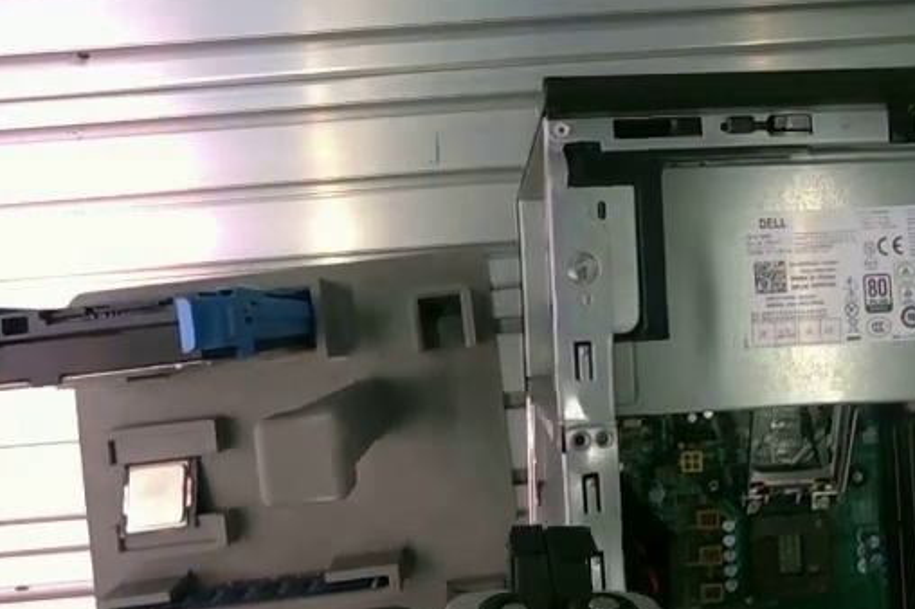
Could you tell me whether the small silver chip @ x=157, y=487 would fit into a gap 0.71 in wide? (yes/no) no
